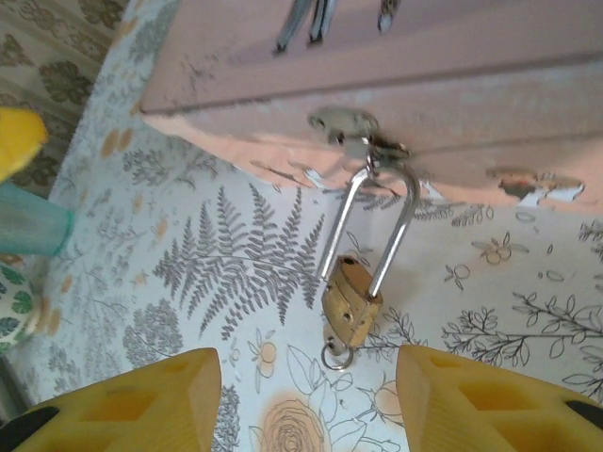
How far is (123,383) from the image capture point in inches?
2.86

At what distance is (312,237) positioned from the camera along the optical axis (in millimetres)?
197

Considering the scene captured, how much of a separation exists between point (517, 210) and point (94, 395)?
145mm

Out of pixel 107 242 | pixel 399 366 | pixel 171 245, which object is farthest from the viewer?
pixel 107 242

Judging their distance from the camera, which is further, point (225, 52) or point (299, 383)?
point (299, 383)

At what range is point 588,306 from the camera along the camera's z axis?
4.65 inches

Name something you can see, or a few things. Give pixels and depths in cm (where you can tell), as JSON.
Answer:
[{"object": "ring", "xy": [336, 354]}, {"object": "small brass padlock", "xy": [350, 303], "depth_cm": 14.9}]

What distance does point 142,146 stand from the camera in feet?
1.20

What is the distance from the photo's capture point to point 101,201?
0.39 meters

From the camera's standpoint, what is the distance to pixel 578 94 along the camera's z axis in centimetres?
6.6

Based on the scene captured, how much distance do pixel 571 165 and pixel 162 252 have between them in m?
0.26

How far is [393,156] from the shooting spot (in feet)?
0.38

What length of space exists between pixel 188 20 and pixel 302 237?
0.12 meters

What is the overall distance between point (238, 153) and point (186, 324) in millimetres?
128

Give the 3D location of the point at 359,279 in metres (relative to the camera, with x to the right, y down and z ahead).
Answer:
(0.023, 0.022, 0.153)

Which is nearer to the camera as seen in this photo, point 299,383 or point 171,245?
point 299,383

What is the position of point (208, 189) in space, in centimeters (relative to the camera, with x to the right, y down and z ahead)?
(-7.0, -2.6, 27.0)

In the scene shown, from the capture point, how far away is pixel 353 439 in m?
0.15
